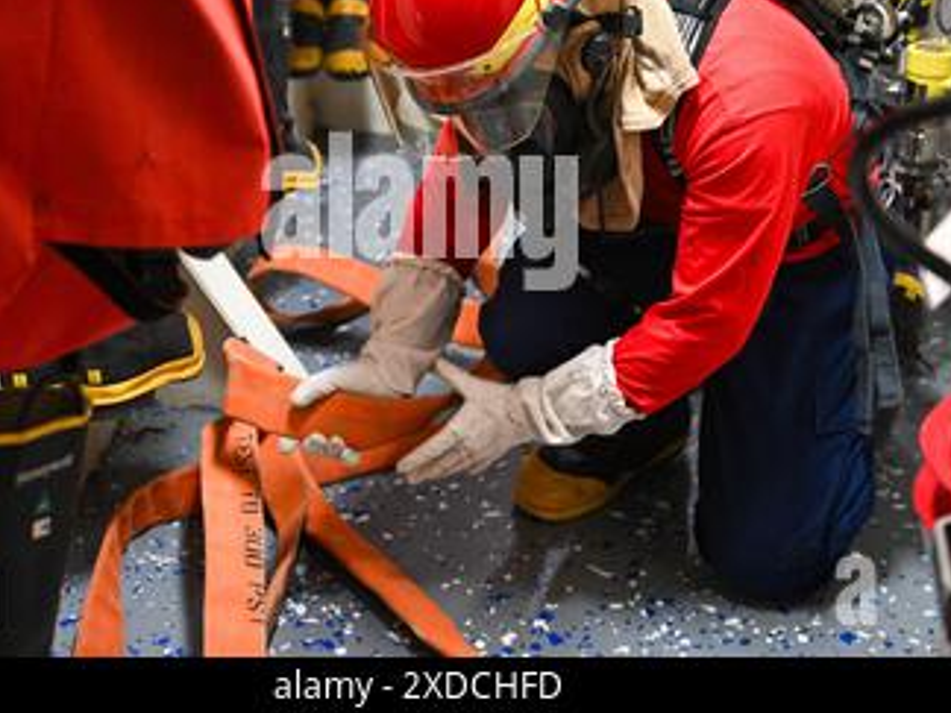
- camera-to-work boot near x=600, y=465 distance: 317 cm
- farther of the protective glove near x=520, y=415 and point x=937, y=479: the protective glove near x=520, y=415
- point-to-point distance the protective glove near x=520, y=415–point x=623, y=101: 41 cm
- depth to point x=623, y=101: 278 cm
- point x=943, y=482 depth value: 217 cm
